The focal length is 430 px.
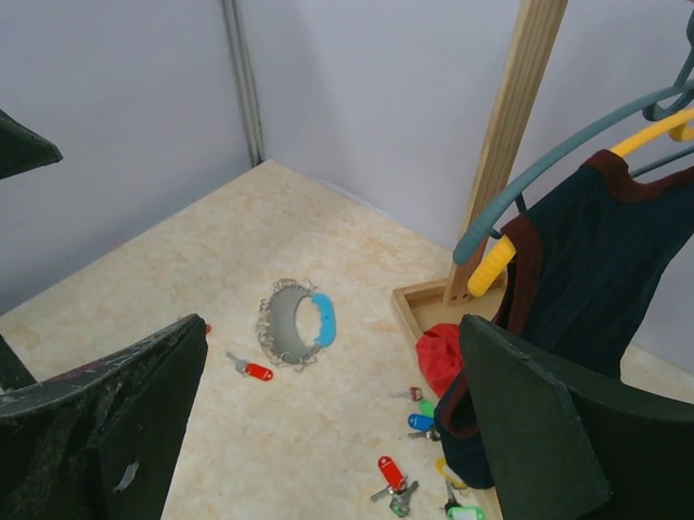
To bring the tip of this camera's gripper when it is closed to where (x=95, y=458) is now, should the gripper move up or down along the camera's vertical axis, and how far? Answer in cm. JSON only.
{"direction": "down", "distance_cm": 1.7}

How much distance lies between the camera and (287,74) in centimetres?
92.5

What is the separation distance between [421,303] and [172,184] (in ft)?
2.13

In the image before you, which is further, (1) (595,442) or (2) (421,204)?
(2) (421,204)

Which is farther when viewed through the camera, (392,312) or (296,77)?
(296,77)

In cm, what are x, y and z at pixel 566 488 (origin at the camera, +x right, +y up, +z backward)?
(4.2, -4.3, -8.1)

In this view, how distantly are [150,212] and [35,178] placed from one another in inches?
9.96

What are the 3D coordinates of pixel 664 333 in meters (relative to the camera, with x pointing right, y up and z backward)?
(0.525, -0.115, -0.695)

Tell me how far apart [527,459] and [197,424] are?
24.99 inches

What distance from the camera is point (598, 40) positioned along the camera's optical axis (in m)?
0.54

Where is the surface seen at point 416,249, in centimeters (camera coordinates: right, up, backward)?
(14.8, 2.9, -89.9)

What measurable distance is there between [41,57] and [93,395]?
0.84 meters

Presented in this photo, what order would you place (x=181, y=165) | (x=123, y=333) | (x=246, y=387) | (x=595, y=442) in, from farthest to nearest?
(x=181, y=165) → (x=123, y=333) → (x=246, y=387) → (x=595, y=442)

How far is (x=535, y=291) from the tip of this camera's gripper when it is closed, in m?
0.23

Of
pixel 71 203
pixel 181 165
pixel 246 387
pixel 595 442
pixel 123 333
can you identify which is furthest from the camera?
pixel 181 165

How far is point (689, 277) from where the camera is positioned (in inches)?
24.43

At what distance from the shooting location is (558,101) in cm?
61.0

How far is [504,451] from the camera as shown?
11.0 centimetres

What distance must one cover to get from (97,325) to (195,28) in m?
0.62

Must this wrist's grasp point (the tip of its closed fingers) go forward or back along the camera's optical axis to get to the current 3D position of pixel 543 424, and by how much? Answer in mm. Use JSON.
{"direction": "back", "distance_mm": 59}

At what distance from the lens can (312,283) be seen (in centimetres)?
83.4

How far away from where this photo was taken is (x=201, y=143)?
1013 mm

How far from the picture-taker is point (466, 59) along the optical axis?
656 mm

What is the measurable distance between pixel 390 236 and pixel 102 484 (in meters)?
0.86

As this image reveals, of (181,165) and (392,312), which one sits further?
(181,165)

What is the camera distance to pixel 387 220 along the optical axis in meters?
0.96

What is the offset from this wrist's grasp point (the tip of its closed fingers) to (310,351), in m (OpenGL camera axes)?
(-0.058, -0.130, -0.578)
